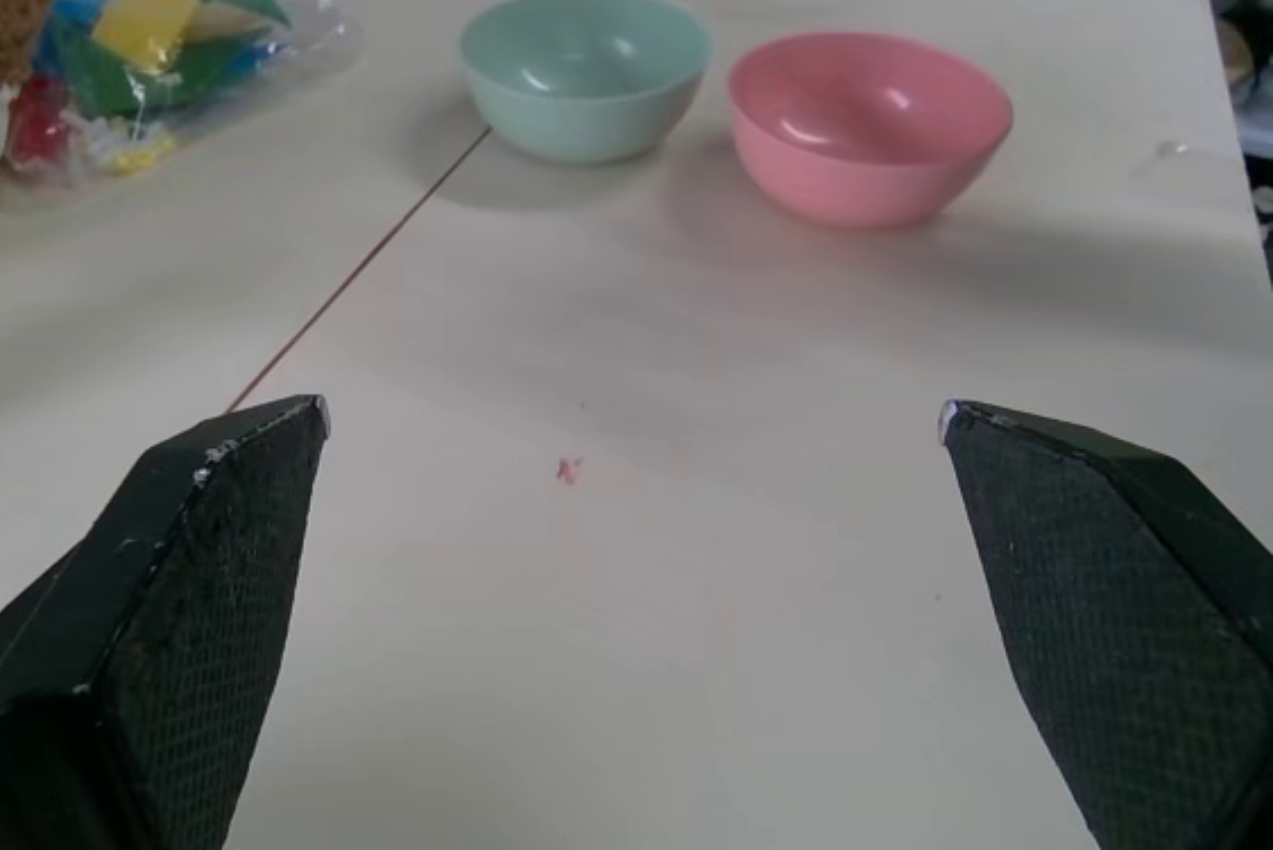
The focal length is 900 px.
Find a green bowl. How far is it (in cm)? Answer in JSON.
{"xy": [583, 69], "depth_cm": 46.7}
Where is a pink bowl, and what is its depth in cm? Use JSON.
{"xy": [870, 121], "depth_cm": 43.6}
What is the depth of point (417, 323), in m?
0.355
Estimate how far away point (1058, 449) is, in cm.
8.1
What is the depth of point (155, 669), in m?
0.062
